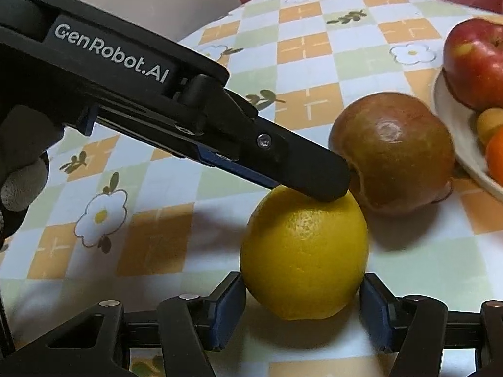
Q: Which has the larger depth value, the red apple or the yellow fruit @ (304, 251)?
A: red apple
Q: Does the yellow fruit @ (304, 251) fit in 3.1 centimeters of space side to side? Reply YES or NO.
A: NO
